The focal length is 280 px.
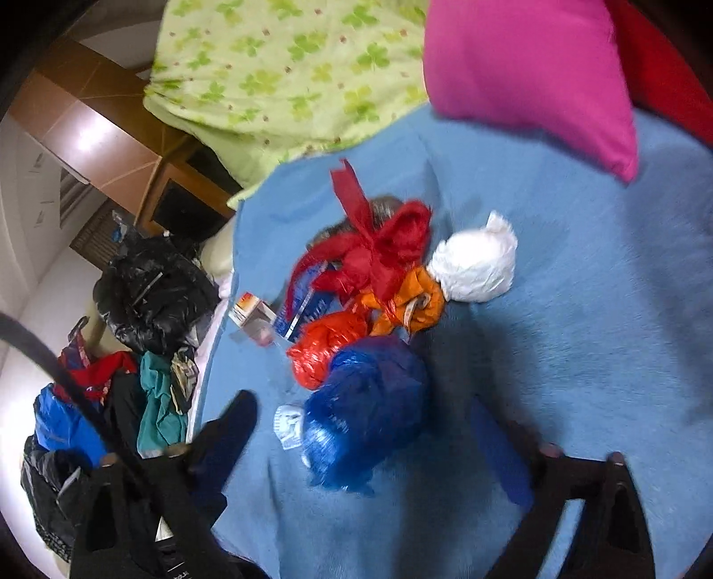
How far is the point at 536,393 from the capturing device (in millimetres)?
127

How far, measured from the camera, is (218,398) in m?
0.402

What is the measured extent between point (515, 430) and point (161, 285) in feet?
3.014

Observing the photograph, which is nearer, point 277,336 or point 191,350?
point 277,336

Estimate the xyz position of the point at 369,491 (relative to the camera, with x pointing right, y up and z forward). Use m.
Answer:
(0.006, -0.124, 0.163)

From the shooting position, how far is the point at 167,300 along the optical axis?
0.635 metres

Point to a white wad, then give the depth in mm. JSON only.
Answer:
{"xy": [473, 263], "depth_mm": 141}

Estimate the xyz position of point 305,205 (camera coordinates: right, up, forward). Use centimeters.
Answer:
(-11.0, 21.3, 50.4)

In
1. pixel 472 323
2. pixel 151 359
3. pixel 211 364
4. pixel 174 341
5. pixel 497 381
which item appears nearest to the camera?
pixel 497 381

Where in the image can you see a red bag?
(328, 348)

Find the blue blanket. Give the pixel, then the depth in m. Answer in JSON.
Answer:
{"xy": [579, 334], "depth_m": 0.123}

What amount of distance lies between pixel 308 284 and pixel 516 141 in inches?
10.87

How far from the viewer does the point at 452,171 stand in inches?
10.35

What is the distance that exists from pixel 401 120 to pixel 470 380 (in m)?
0.548

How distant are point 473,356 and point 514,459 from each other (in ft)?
0.336

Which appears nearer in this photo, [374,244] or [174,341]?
[374,244]

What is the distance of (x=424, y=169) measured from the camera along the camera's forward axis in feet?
0.980

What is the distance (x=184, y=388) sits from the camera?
0.530 meters

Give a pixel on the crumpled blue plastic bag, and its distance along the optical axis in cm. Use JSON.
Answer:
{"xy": [366, 410], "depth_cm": 12.0}

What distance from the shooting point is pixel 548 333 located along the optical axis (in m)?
0.137

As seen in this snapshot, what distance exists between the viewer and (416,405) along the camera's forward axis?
0.146 m
